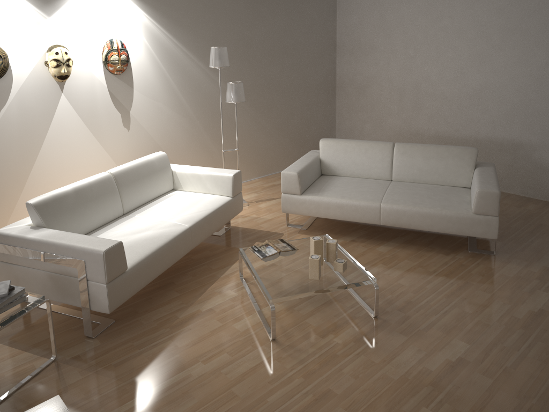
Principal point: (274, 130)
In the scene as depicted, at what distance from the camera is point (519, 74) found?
4940 mm

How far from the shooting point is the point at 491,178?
3.81m

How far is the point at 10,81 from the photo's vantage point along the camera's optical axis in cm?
391

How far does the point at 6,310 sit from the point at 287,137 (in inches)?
166

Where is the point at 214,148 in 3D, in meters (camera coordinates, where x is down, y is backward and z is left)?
(0.21, -5.43, 0.70)

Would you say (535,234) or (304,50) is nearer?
(535,234)

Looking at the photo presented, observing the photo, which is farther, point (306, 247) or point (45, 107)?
point (45, 107)

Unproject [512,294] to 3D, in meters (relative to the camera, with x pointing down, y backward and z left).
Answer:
(1.10, -3.17, -1.60)

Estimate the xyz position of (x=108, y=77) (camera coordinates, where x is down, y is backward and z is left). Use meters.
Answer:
(-0.51, -4.47, 1.58)

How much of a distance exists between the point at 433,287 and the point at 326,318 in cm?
86

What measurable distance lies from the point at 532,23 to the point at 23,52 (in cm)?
483

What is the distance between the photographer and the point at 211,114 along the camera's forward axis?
5344mm

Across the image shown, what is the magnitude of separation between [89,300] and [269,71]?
12.2ft

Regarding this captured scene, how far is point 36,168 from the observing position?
163 inches

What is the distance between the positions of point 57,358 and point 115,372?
1.25 ft

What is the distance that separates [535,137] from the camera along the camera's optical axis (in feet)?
16.1

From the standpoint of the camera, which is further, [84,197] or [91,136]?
[91,136]

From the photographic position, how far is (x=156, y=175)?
409cm

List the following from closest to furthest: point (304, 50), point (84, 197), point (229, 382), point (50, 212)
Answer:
point (229, 382)
point (50, 212)
point (84, 197)
point (304, 50)

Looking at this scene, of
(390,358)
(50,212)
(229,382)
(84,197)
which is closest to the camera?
(229,382)

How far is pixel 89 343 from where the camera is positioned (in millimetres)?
2751

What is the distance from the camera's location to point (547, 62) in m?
4.73

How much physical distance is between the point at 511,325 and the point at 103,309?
7.95 feet
